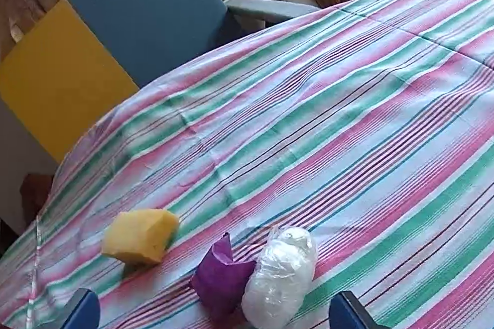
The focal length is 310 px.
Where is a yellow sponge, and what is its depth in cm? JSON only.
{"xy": [139, 235], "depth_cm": 30.0}
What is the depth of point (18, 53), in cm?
77.3
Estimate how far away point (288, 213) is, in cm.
26.1
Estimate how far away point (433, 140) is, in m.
0.214
